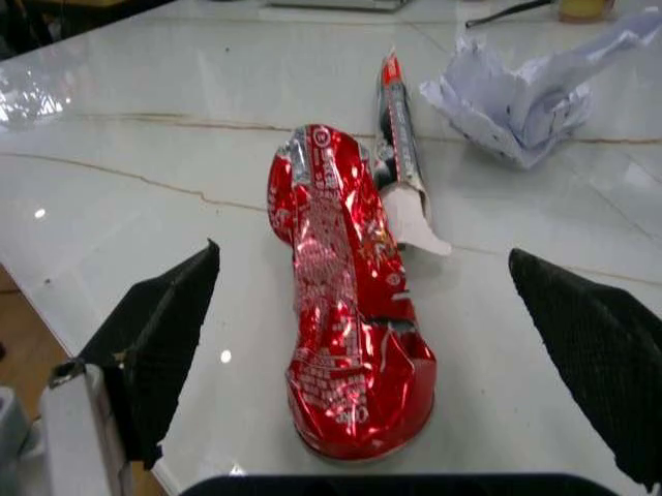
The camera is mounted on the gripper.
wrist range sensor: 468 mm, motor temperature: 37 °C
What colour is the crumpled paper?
White

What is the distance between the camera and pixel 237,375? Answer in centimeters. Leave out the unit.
14.8

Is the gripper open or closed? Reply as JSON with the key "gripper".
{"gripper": "open"}

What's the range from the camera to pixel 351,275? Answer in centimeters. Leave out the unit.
13.4

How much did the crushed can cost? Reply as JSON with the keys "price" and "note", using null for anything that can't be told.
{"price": null, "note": "The photo doesn't show what the can cost, so I can't tell."}

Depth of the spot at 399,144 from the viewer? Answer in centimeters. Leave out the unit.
21.5

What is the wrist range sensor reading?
The wrist range sensor reads 468 mm.

